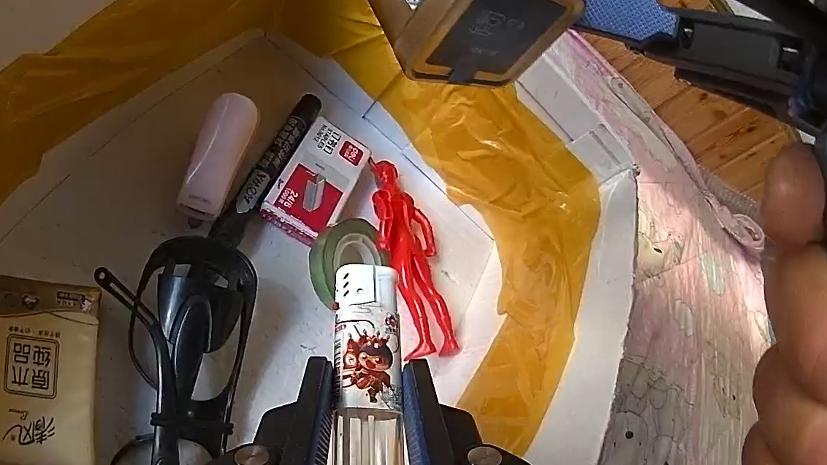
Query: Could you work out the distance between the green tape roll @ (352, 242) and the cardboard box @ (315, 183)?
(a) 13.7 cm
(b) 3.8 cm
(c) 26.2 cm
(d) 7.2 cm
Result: b
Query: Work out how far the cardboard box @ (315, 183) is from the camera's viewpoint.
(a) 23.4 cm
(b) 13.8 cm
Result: a
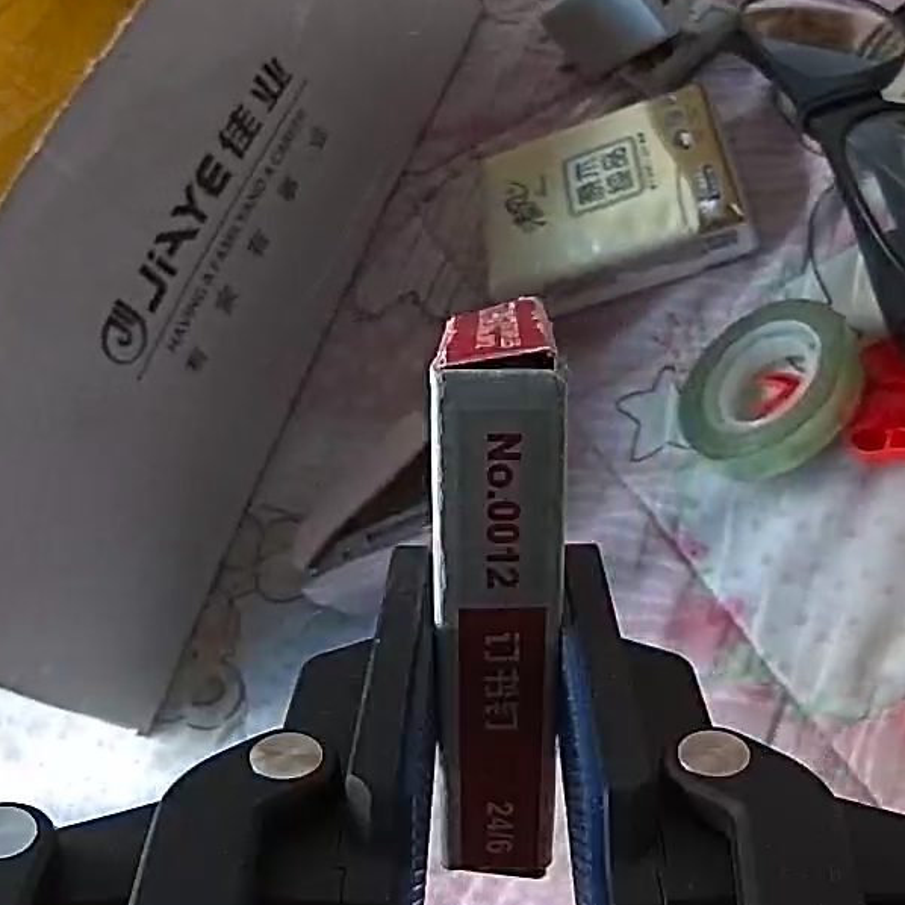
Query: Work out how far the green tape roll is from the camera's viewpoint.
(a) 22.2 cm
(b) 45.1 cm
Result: a
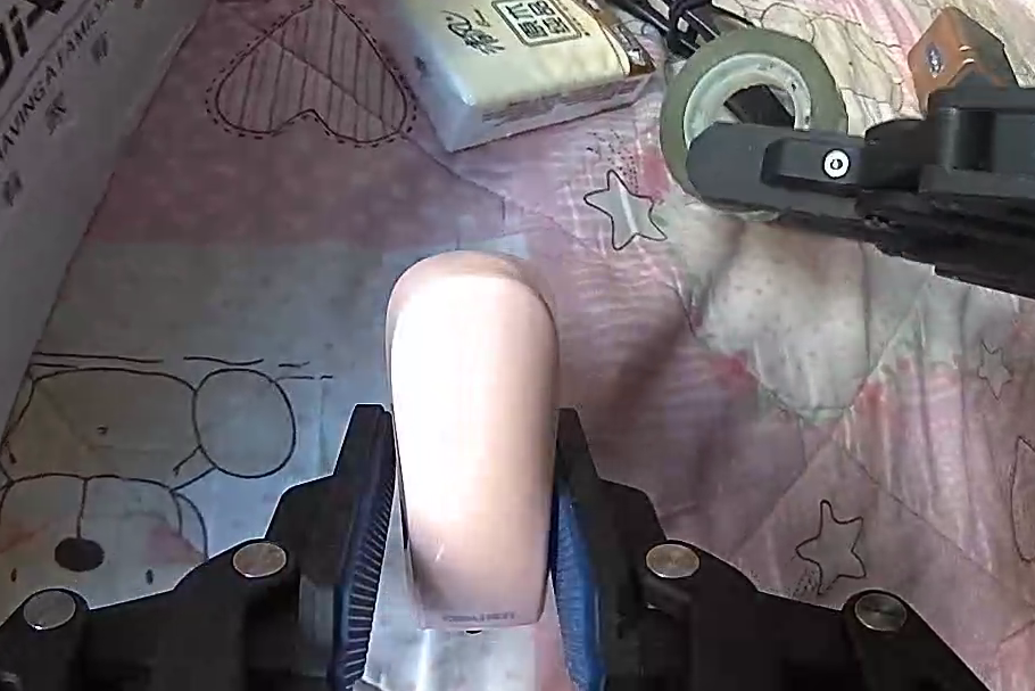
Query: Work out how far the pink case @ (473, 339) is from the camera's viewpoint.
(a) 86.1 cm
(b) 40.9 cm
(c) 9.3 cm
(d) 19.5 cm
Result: c
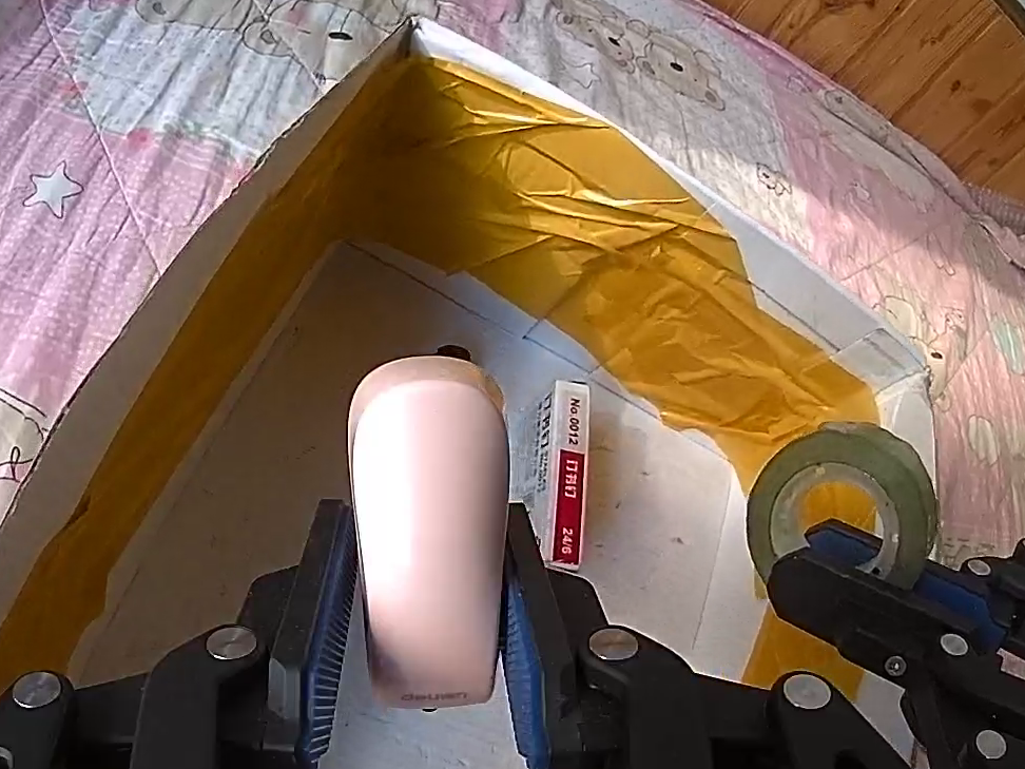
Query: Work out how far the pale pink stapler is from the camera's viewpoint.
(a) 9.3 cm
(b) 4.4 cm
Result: a
